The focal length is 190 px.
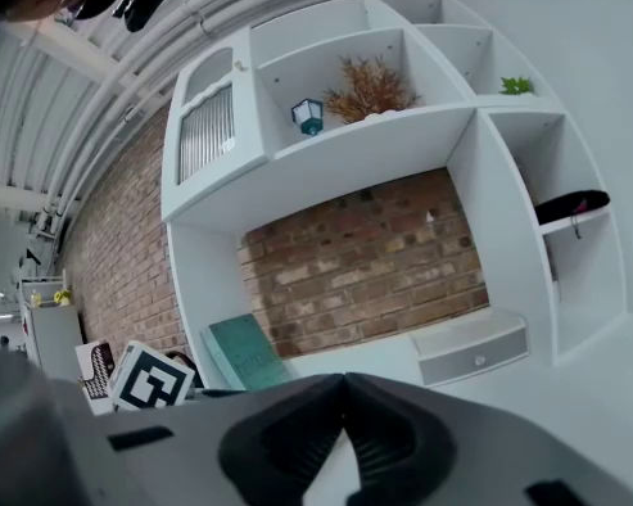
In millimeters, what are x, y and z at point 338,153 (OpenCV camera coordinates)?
(38, -195, 361)

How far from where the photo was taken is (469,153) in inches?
12.88

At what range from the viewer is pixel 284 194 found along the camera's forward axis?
47.5cm

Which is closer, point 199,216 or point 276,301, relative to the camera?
point 199,216

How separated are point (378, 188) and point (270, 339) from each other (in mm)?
625

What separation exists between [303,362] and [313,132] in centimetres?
60.7

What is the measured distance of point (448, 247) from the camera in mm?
509

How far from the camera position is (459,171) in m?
0.395

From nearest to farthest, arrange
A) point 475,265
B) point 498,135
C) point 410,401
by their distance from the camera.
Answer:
point 410,401
point 498,135
point 475,265

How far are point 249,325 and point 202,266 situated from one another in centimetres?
19.7

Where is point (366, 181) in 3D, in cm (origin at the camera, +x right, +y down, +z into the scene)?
(13.0, -19.4, 49.8)

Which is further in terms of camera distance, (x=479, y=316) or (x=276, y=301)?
(x=276, y=301)

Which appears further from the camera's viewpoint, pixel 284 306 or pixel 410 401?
pixel 284 306

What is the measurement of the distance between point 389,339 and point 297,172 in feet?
1.537

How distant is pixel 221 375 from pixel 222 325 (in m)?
0.117

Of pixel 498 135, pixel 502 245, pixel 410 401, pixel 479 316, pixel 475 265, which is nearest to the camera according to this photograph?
pixel 410 401

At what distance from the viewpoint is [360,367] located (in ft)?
1.550

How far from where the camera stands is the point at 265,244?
26.59 inches

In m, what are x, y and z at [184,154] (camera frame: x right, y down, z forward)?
(-0.325, -0.241, 0.420)

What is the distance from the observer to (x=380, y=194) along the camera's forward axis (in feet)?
1.911

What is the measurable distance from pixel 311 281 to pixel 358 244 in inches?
7.54

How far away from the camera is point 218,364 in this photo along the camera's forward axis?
36.9 centimetres

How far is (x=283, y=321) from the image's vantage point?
24.88 inches
